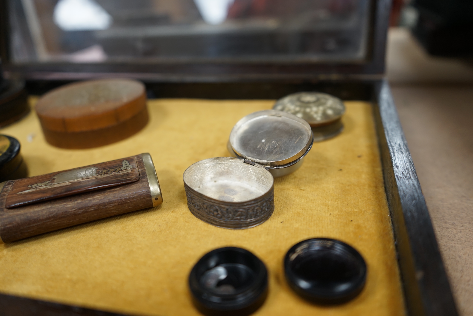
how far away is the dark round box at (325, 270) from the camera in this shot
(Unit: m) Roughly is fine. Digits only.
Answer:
0.19
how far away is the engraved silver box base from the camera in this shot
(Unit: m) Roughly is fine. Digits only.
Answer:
0.24
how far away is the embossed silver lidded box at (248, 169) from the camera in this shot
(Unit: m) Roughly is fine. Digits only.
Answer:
0.24
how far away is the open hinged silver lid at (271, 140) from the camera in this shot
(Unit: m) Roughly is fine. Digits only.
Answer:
0.25
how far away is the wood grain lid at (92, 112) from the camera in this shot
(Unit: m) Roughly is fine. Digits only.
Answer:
0.30
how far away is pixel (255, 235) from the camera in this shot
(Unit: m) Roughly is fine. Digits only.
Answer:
0.22
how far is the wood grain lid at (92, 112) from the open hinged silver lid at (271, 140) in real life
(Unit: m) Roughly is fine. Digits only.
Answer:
0.12
